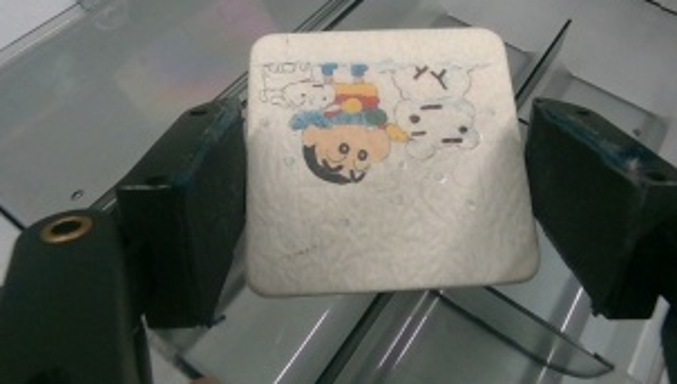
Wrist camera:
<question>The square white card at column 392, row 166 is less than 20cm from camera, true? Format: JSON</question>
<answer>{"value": true}</answer>
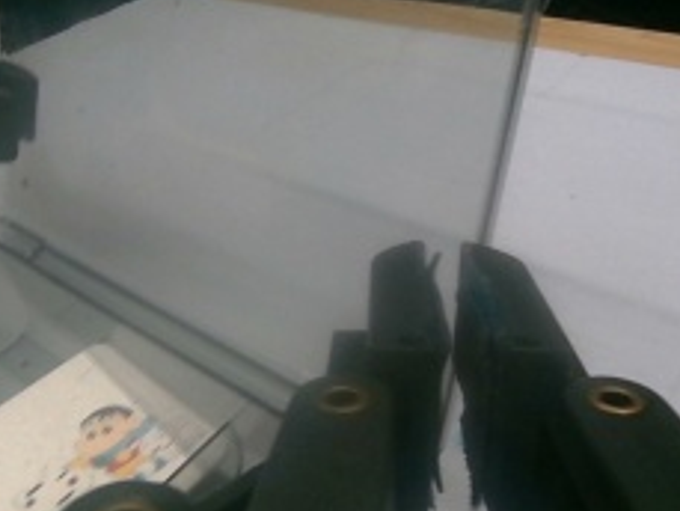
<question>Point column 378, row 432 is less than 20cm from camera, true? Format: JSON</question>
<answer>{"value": true}</answer>
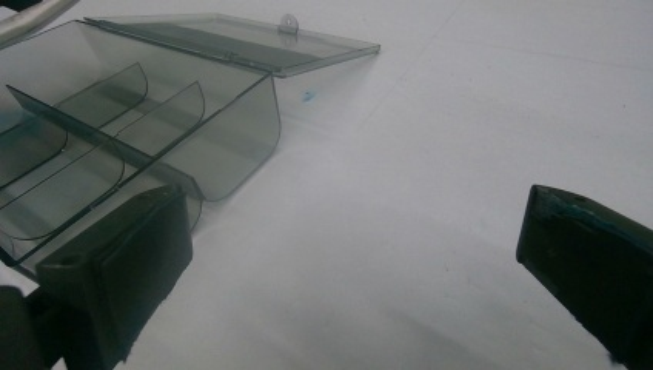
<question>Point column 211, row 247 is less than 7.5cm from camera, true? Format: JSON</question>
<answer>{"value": false}</answer>
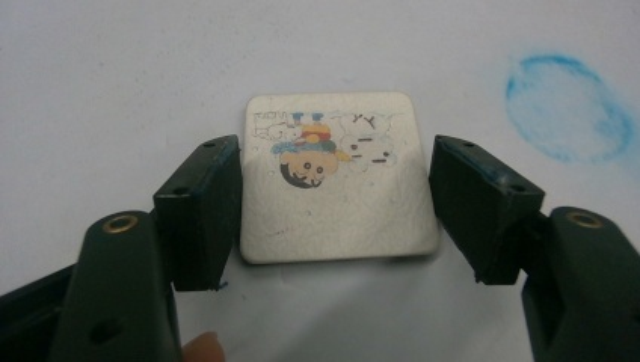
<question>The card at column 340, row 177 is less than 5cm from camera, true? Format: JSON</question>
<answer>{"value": false}</answer>
